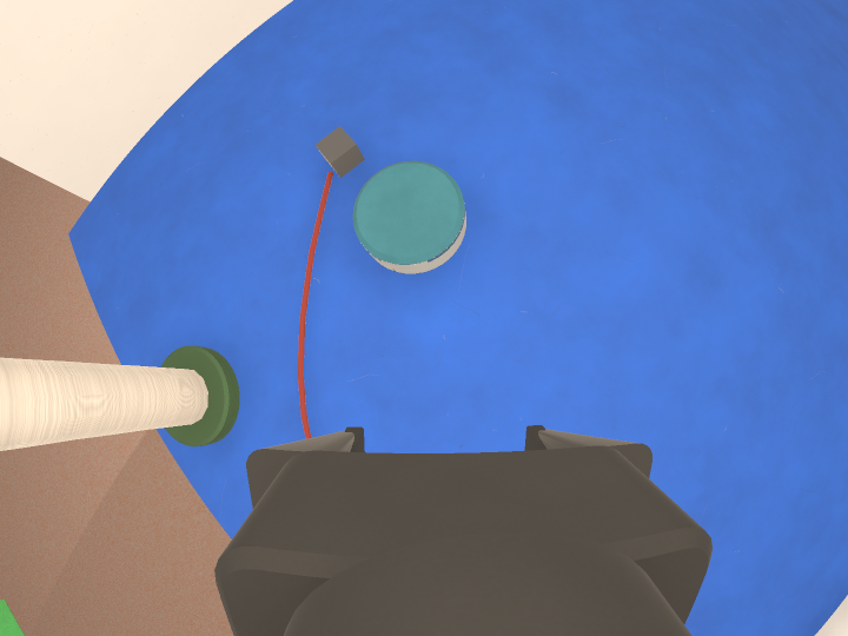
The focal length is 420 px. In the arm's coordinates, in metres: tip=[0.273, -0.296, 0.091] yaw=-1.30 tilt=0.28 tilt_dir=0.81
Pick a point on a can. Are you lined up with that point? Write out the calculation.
Can: pixel (410, 217)
Going straight down, the gripper lands at: (463, 416)
Gap right in the picture ≈ -0.035 m
Gap up in the picture ≈ 0.144 m
Picture right, in the arm's axes = (cos(yaw), sin(yaw)) = (cos(-1.30), sin(-1.30)) = (0.267, -0.964)
Picture up, in the arm's axes = (-sin(yaw), cos(yaw)) = (0.964, 0.267)
Move = gap right * picture right + gap up * picture up = -0.035 * (0.267, -0.964) + 0.144 * (0.964, 0.267) = (0.129, 0.072) m
Target = tip + move = (0.273, -0.296) + (0.129, 0.072) = (0.402, -0.224) m
Length of the move = sqrt(0.129^2 + 0.072^2) = 0.148 m
Lined up (within 0.02 m)? 0.148 >= 0.02, so no
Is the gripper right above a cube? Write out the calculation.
Cube: pixel (340, 151)
Going straight down, the gripper lands at: (463, 416)
Gap right in the picture ≈ -0.096 m
Gap up in the picture ≈ 0.212 m
Picture right, in the arm's axes = (cos(yaw), sin(yaw)) = (cos(-1.30), sin(-1.30)) = (0.267, -0.964)
Picture up, in the arm's axes = (-sin(yaw), cos(yaw)) = (0.964, 0.267)
Move = gap right * picture right + gap up * picture up = -0.096 * (0.267, -0.964) + 0.212 * (0.964, 0.267) = (0.179, 0.149) m
Target = tip + move = (0.273, -0.296) + (0.179, 0.149) = (0.452, -0.147) m
Length of the move = sqrt(0.179^2 + 0.149^2) = 0.233 m
Lined up (within 0.02 m)? 0.233 >= 0.02, so no
